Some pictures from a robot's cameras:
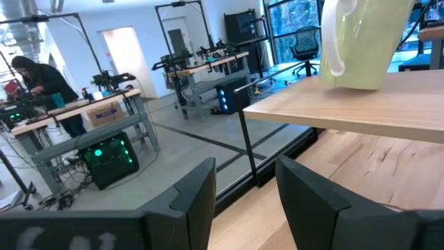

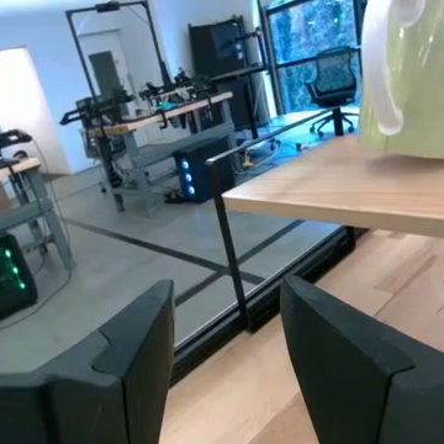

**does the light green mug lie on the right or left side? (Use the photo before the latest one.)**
right

